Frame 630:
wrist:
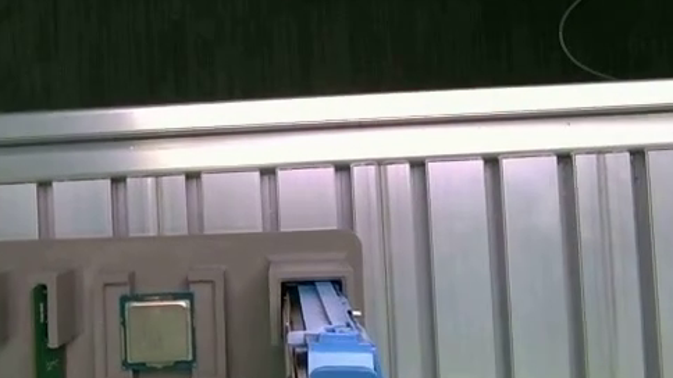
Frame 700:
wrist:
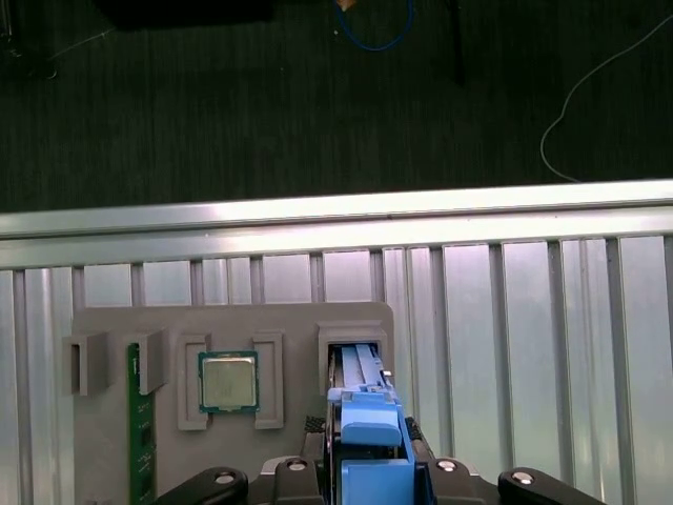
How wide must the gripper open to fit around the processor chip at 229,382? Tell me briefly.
Probably around 3.6 cm.
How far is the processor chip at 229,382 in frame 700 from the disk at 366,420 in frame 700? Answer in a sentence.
They're about 14.9 cm apart.
